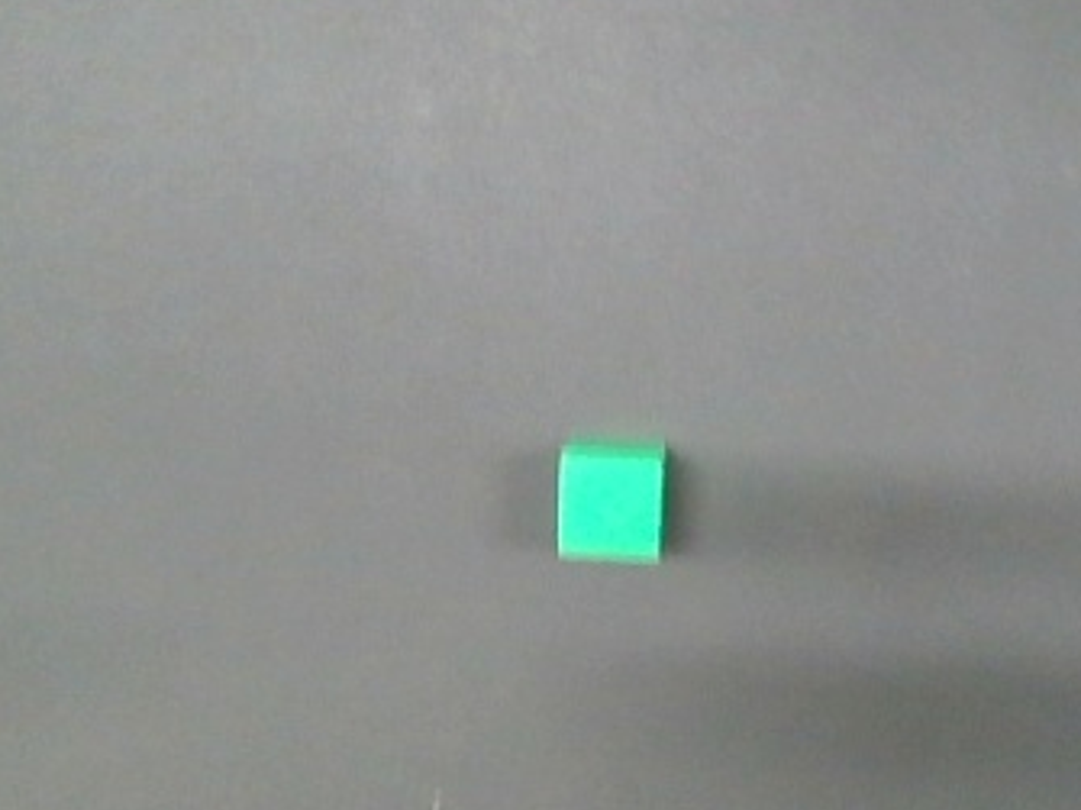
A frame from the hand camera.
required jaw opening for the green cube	4.1 cm.
